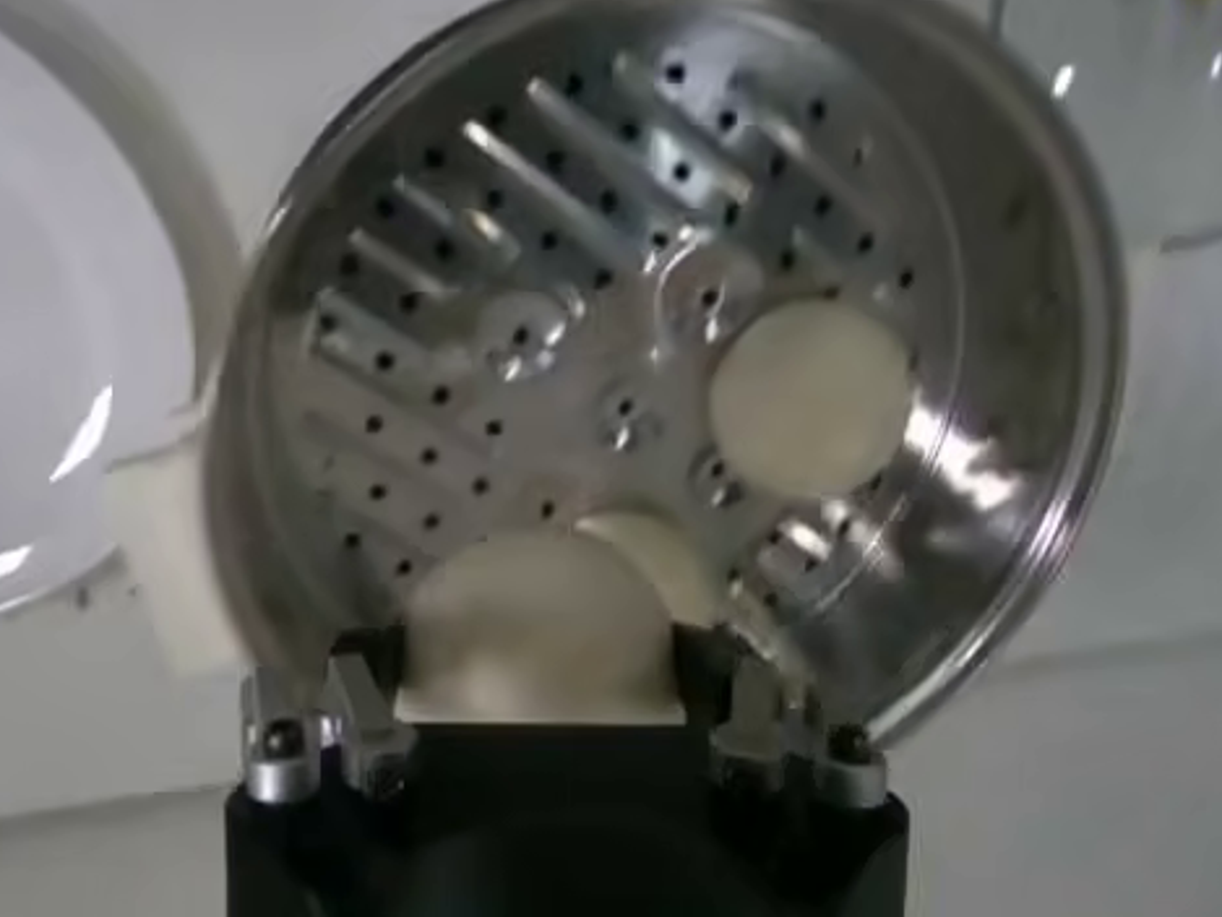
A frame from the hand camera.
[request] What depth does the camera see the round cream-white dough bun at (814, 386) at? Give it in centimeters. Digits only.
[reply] 32.2
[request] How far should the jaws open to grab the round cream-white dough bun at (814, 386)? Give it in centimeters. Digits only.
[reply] 7.4
